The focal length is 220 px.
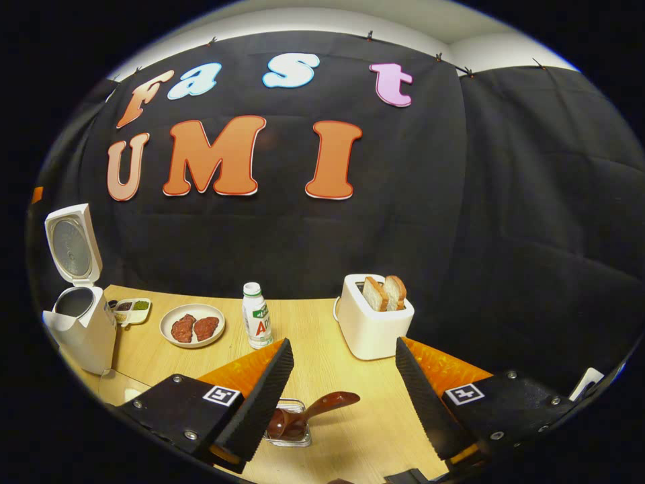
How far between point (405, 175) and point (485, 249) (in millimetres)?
435

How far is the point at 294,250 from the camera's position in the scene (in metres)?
0.752

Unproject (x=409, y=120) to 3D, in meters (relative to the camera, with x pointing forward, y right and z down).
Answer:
(0.638, 0.311, -0.521)

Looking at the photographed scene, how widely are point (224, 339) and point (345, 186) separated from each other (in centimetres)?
64.7

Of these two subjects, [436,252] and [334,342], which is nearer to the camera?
[334,342]

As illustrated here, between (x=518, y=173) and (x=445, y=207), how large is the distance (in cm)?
36.5

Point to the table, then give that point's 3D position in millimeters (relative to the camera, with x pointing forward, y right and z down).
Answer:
(314, 336), at (528, -26, 287)

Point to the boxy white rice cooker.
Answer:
(79,316)

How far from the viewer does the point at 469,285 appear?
0.668 m

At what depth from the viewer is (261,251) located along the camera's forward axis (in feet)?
2.416

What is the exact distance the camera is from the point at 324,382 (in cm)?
36.6

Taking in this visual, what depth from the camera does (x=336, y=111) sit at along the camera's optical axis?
0.605 meters

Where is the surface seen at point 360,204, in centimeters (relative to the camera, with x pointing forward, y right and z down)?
(72.4, 13.0, -14.9)

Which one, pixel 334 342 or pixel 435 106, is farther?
pixel 435 106

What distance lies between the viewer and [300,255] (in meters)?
0.761

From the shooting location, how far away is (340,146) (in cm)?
64.3

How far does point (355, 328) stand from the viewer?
434 mm

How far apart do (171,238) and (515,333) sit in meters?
1.296

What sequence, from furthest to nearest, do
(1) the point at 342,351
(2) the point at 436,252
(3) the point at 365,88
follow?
(2) the point at 436,252, (3) the point at 365,88, (1) the point at 342,351
